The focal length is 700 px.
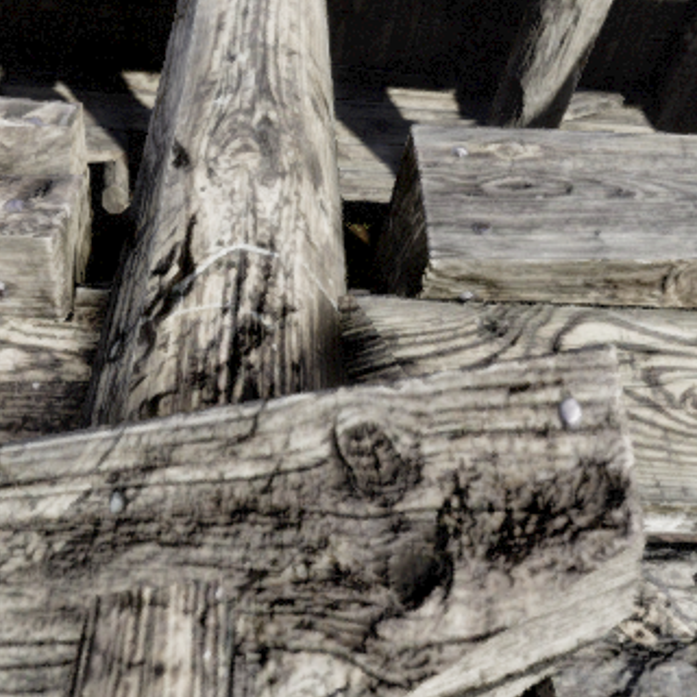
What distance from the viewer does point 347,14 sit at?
7.48 m

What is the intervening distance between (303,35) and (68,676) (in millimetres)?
1385

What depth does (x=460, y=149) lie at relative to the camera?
1.33m

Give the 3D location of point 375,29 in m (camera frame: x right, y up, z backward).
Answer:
(0.26, 3.22, -7.62)

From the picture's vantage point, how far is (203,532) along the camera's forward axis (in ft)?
2.26

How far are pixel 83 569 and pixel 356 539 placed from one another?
0.29 m

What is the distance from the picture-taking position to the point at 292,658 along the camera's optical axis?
60cm

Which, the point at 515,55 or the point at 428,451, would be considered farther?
the point at 515,55

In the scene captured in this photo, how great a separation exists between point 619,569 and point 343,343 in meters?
0.58

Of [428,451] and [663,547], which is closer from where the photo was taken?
[428,451]

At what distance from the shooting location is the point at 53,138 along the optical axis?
49.1 inches

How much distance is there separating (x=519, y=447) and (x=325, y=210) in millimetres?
725

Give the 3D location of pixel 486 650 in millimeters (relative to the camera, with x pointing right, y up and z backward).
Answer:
(119, -264, -582)

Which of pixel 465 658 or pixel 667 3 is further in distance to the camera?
pixel 667 3

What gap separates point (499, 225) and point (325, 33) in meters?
0.95

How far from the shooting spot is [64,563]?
27.8 inches

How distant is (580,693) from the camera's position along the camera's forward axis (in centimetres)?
77

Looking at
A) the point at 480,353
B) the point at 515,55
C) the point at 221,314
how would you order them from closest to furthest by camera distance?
the point at 221,314 < the point at 480,353 < the point at 515,55

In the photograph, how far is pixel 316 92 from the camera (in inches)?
60.4

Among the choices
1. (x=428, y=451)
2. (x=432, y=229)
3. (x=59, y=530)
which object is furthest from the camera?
(x=432, y=229)

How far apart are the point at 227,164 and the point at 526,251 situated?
1.63 feet

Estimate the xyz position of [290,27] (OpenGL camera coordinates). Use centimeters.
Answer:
(-13, 67, -156)

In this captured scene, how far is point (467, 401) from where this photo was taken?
70cm
